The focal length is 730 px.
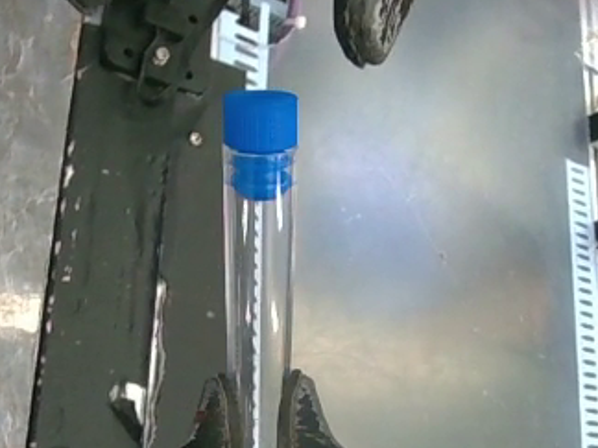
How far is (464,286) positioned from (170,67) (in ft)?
0.927

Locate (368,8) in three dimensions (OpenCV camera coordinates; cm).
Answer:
(0.9, -2.9, 10.2)

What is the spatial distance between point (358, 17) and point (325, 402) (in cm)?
39.4

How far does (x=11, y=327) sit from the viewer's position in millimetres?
366

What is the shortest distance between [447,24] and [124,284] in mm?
389

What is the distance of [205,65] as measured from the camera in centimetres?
47.4

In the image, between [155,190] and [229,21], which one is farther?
[229,21]

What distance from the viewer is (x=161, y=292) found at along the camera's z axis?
41.7 cm

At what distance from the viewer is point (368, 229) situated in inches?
20.86

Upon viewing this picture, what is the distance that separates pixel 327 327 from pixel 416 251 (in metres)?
0.108

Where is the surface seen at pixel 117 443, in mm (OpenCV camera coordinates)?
(-99, 119, 380)

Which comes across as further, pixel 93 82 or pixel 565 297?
pixel 565 297

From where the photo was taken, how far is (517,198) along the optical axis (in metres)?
0.643

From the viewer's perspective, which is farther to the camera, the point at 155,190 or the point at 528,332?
the point at 528,332

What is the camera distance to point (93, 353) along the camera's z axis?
38.6 centimetres

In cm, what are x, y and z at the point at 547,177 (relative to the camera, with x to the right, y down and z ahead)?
(22.6, -4.1, 67.6)

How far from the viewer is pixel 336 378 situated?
0.478 meters

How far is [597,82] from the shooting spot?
76.7cm

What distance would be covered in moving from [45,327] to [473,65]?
1.454 feet

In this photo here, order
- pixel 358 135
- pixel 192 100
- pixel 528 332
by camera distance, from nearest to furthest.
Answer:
1. pixel 192 100
2. pixel 358 135
3. pixel 528 332

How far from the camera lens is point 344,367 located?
19.08 inches

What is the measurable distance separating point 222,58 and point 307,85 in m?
0.071

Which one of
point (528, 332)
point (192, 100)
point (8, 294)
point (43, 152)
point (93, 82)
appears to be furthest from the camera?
point (528, 332)
